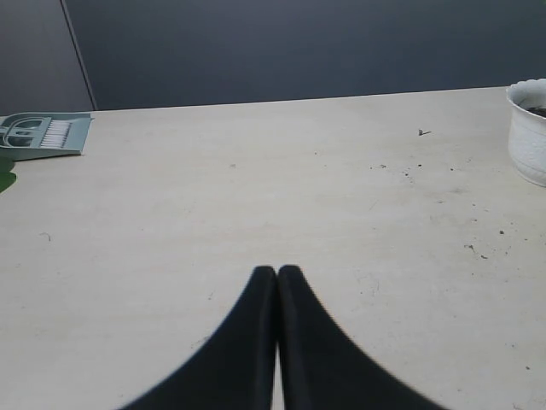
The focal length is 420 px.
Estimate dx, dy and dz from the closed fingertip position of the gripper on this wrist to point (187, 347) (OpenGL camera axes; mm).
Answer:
(-63, -85, -189)

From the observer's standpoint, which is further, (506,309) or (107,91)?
(107,91)

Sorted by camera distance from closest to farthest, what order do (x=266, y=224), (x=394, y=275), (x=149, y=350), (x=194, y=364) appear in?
(x=194, y=364) < (x=149, y=350) < (x=394, y=275) < (x=266, y=224)

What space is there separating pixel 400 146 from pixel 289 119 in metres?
0.169

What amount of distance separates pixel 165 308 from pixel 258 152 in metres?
0.260

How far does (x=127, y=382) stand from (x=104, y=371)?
20 millimetres

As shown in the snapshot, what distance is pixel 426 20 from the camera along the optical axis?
89.0 centimetres

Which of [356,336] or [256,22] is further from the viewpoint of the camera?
[256,22]

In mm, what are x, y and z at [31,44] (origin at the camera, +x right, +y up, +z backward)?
(-495, 294, -879)

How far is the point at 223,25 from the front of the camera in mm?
881

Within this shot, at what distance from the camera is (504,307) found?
12.81 inches

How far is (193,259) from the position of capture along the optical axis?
15.16 inches

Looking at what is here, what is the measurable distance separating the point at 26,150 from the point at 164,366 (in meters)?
0.389

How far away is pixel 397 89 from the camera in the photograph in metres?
0.976

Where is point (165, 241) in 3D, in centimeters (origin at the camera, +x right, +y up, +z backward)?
(-10.2, -5.3, -40.8)

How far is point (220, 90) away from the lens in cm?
95.5

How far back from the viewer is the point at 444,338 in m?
0.306

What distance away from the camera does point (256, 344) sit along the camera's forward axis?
3.05 inches

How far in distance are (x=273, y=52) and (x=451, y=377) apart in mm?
766

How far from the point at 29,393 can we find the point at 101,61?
78.4cm

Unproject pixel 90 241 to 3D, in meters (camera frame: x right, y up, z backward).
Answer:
(-0.176, -0.053, -0.413)

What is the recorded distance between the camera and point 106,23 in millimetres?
877

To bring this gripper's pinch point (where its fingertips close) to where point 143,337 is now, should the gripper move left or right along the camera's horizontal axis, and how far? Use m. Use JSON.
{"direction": "left", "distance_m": 0.097}

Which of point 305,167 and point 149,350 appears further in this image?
point 305,167

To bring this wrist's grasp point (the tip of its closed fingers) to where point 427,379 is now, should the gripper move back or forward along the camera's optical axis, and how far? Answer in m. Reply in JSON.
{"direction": "forward", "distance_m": 0.161}

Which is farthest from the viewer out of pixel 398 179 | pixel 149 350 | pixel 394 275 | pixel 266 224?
pixel 398 179

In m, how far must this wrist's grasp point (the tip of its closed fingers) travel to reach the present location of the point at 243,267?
0.258
